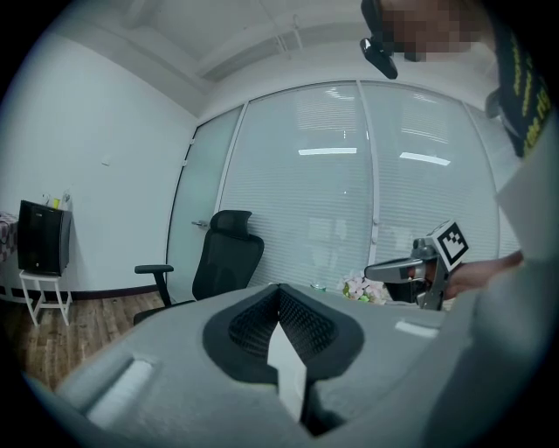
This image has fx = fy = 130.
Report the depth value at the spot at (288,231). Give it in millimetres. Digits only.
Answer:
795
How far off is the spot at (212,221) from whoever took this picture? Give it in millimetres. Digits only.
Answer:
847
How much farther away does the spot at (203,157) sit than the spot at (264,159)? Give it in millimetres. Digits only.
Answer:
333
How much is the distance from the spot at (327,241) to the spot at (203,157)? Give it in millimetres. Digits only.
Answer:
1482
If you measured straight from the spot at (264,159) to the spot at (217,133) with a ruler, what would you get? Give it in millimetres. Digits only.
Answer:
810
